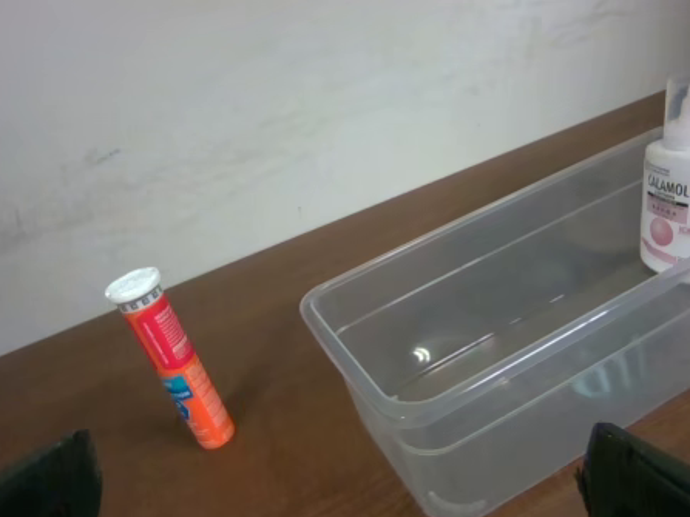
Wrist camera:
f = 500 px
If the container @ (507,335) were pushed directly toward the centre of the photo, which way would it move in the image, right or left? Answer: Left.
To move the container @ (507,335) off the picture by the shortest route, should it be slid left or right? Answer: Right.
